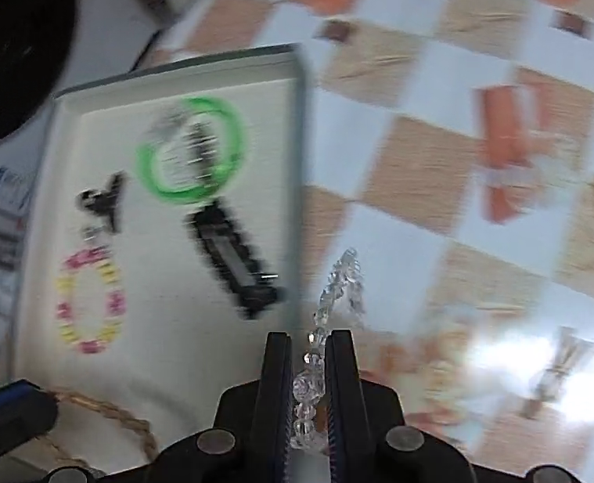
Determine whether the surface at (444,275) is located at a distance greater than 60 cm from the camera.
No
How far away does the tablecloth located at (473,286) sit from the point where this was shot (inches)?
10.4 in
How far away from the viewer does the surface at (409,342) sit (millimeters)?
266 mm
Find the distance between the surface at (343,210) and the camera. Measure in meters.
0.299 m
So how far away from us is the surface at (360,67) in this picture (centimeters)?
32.1 cm
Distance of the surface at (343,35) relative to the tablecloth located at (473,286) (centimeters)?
20.2 cm
